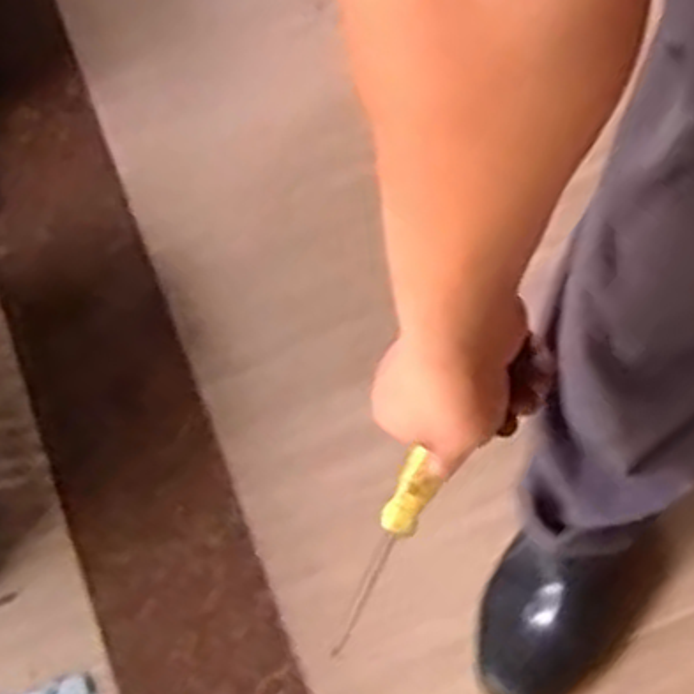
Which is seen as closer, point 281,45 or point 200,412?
point 200,412

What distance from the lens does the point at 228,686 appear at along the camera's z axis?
105.2cm

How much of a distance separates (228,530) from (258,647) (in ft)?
0.38

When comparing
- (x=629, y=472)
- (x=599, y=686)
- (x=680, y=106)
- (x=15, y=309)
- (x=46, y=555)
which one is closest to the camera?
(x=680, y=106)

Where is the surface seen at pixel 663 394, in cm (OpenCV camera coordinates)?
(19.7, 2.9, 74.5)

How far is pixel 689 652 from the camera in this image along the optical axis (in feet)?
3.31

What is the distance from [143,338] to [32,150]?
29.0 centimetres

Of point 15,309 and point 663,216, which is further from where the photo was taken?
point 15,309

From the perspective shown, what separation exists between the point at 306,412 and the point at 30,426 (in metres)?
0.27

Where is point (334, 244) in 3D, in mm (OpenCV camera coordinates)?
(-12, -105, 1265)

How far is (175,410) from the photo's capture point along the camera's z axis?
1.17m

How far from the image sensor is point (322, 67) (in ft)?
4.54

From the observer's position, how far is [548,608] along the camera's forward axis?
3.259ft

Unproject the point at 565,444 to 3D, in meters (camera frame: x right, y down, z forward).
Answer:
(0.155, 0.069, 0.850)

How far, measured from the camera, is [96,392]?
1175 mm

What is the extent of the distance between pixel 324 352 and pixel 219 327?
10.9 cm

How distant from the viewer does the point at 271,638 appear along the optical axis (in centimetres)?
107.0

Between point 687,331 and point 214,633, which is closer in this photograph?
point 687,331

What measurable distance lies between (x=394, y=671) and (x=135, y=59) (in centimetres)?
77.2

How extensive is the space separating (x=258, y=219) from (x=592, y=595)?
534 millimetres

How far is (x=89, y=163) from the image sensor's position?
136.9 centimetres

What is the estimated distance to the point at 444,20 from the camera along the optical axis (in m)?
0.37

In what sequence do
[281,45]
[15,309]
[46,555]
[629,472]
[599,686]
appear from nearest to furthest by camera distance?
[629,472] < [599,686] < [46,555] < [15,309] < [281,45]
